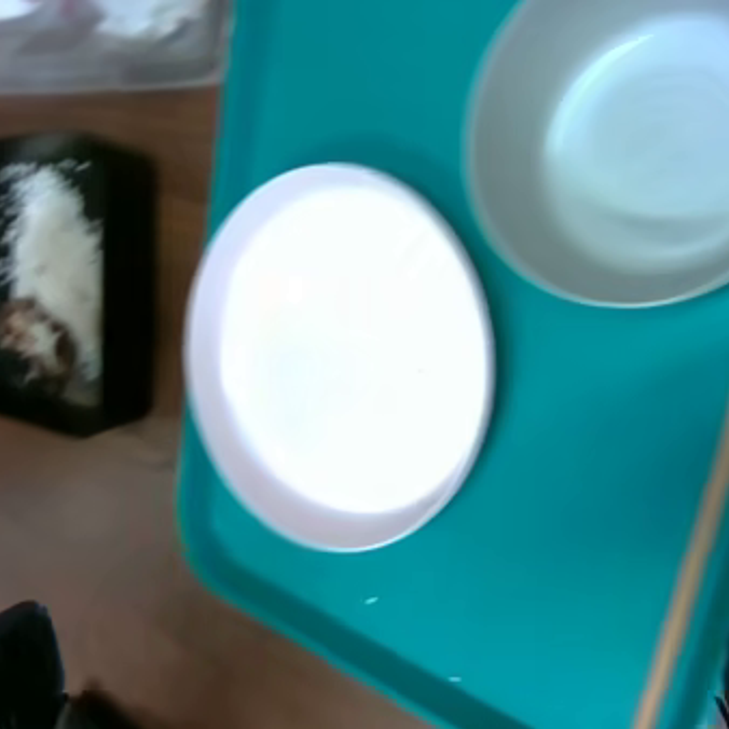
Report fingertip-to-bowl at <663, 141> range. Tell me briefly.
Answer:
23.1 cm, roughly.
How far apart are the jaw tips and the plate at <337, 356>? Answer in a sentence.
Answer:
I estimate 27.1 cm.
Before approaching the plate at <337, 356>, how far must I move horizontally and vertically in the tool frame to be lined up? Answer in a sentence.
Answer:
The gripper should go 2.9 cm to the left and 6.5 cm down.
